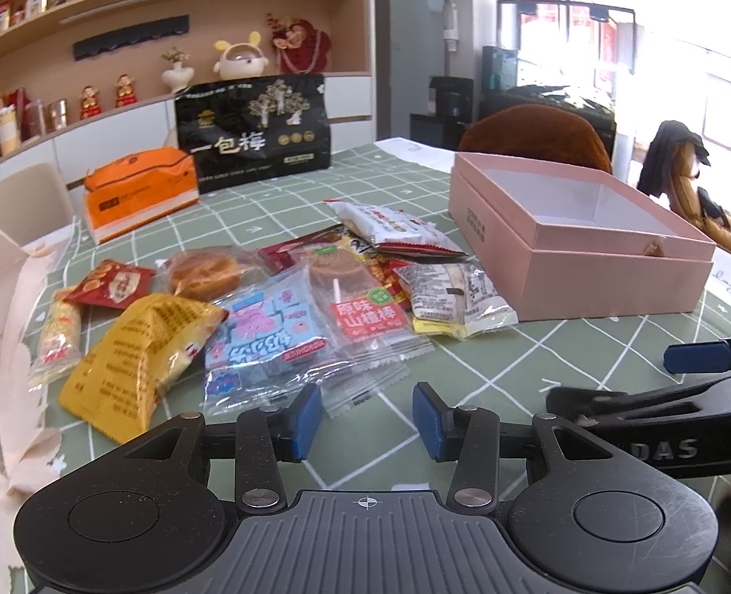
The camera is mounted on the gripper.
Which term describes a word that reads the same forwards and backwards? Such a word is called a palindrome.
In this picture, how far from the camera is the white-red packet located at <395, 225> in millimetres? Approximately 266 mm
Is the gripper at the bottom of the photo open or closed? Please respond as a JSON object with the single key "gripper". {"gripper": "open"}
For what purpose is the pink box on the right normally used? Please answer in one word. Storage
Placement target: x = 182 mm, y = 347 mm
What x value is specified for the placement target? The specified x value is 182 mm.
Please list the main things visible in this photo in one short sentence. The photo shows several wrapped snacks, a pink box, an orange package, a black package and a black gripper on or above a green table with a grid of pale lines, with shelves and ornaments behind.
